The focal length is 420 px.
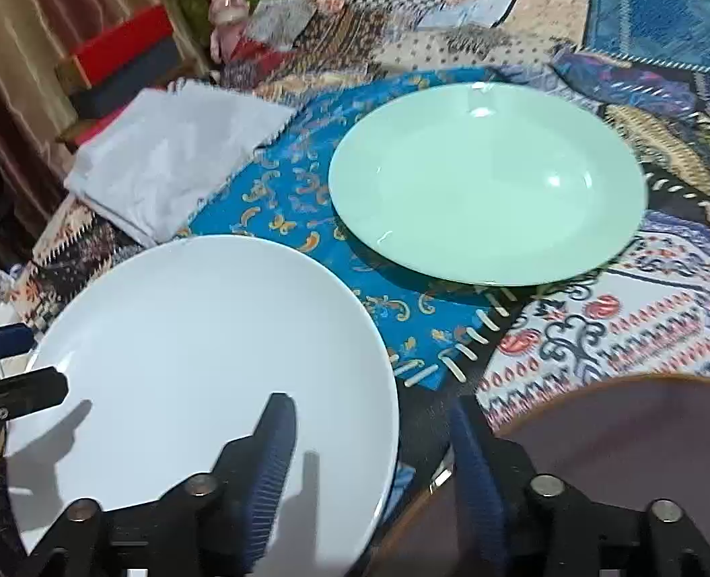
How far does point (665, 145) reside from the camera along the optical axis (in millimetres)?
201

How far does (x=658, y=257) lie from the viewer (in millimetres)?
160

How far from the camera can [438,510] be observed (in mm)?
112

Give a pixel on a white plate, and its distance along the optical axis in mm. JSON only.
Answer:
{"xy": [194, 371], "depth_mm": 183}

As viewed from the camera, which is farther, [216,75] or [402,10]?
[216,75]

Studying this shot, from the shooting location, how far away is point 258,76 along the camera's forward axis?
0.766 metres

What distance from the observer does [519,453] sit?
8.6cm

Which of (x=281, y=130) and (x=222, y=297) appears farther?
(x=281, y=130)

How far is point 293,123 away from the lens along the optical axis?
35.3 centimetres

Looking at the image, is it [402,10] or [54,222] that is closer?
[54,222]

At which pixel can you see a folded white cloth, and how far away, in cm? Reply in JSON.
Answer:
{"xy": [173, 156], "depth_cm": 58.9}

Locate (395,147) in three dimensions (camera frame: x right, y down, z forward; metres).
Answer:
(0.025, -0.090, 0.255)

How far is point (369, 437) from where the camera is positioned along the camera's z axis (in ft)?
0.466

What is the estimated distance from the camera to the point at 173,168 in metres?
0.581

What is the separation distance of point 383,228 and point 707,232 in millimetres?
177

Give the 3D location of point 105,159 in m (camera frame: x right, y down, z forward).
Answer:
(-0.425, -0.224, 0.596)

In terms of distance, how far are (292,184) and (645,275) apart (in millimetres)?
204

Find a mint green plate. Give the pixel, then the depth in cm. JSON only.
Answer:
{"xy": [486, 183], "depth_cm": 22.6}

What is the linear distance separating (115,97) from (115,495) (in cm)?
92.1

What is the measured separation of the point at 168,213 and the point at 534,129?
0.493 meters
